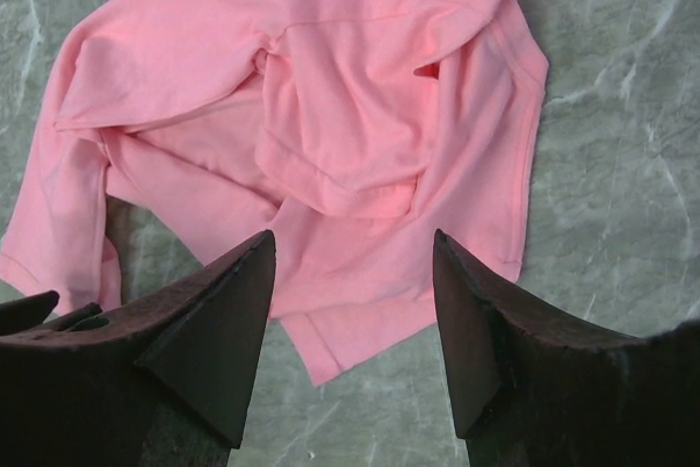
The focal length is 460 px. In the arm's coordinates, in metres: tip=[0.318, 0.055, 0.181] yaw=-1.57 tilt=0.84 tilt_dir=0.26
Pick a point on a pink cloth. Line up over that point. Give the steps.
Pink cloth: at (326, 83)
Spot straight below the gripper: (430, 198)
Gap right in the picture ≈ -0.076 m
Gap up in the picture ≈ 0.079 m
Picture right, in the arm's axes = (cos(yaw), sin(yaw)) = (cos(-1.57), sin(-1.57)) = (0.001, -1.000)
Picture up, in the arm's axes = (-sin(yaw), cos(yaw)) = (1.000, 0.001)
Move = gap right × picture right + gap up × picture up = -0.076 × (0.001, -1.000) + 0.079 × (1.000, 0.001) = (0.079, 0.076) m
New position = tip + move = (0.318, 0.055) + (0.079, 0.076) = (0.397, 0.131) m
Distance to move = √(0.079² + 0.076²) = 0.110 m
Lined up already (within 0.02 m)? 0.110 ≥ 0.02, so no
